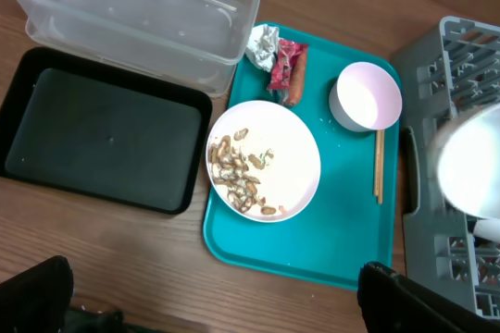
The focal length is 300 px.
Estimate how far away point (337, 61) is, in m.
0.55
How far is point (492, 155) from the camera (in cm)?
30.9
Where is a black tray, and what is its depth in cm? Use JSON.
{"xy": [99, 129], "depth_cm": 44.2}
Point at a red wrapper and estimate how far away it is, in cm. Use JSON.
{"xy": [291, 49], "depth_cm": 51.1}
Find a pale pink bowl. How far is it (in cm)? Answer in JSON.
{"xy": [365, 96], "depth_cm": 52.4}
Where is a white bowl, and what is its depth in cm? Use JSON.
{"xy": [281, 133], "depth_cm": 47.7}
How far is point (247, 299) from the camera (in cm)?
42.9
